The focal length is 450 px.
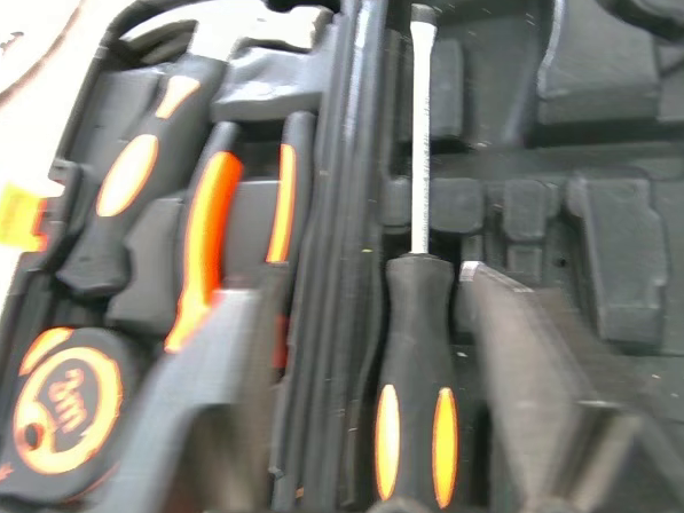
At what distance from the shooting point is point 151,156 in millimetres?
194

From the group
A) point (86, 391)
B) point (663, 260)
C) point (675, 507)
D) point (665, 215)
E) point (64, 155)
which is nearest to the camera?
point (675, 507)

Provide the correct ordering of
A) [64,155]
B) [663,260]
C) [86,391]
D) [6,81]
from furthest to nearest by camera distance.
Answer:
[6,81] > [64,155] > [86,391] > [663,260]

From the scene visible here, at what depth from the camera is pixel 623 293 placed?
12.5cm

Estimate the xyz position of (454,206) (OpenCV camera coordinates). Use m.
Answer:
(0.037, -0.016, 0.149)

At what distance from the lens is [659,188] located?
14.8cm

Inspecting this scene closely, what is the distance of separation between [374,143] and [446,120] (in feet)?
0.095

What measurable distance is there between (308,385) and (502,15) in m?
0.158

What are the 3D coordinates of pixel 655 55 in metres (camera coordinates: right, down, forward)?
(0.101, -0.065, 0.144)

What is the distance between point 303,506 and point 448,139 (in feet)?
0.430

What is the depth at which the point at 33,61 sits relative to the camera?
28.1 centimetres

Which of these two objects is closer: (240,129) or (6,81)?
(240,129)

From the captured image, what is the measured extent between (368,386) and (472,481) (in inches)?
1.60

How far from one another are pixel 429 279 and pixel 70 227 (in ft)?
0.517

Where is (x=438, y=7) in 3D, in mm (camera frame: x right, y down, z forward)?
(40, -103, 185)

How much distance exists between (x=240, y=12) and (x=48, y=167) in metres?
0.117

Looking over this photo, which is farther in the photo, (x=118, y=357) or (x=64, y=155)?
(x=64, y=155)

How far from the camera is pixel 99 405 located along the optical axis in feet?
0.542

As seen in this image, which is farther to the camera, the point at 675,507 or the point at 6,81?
the point at 6,81

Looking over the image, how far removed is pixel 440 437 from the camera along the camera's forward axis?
127mm

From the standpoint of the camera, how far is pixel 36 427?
0.561 feet

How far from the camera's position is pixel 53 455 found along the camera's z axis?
0.165m

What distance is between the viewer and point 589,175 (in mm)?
140
